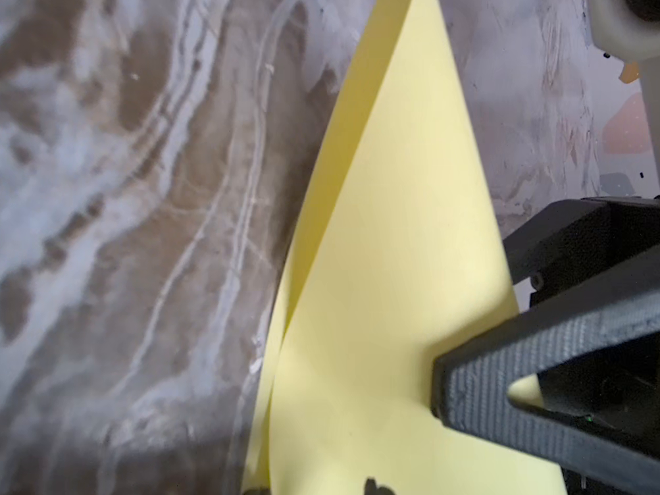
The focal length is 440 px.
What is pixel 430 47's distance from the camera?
0.097 meters

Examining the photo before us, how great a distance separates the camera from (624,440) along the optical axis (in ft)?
0.340

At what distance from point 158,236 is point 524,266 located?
4.04 inches

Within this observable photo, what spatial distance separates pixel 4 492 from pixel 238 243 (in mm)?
55

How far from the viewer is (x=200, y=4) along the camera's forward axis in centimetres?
9.1

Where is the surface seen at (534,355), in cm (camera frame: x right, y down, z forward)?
(4.4, 2.2, 9.6)

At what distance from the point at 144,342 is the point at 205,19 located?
0.062m

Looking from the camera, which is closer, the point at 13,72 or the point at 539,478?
the point at 13,72

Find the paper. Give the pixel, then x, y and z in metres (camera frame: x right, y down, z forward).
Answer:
(385, 258), at (0.012, 0.003, 0.100)

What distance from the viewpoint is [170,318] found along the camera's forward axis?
0.269 ft

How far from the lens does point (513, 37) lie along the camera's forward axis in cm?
24.8

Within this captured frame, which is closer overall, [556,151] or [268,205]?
[268,205]

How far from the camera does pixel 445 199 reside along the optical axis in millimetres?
99

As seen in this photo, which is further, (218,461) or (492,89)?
(492,89)

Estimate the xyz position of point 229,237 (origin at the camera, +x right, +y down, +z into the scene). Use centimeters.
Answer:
(-2.2, -0.2, 9.4)

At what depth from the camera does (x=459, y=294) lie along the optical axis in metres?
0.102

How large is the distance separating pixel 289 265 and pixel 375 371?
0.102 feet

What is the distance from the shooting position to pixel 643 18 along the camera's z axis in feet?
0.373
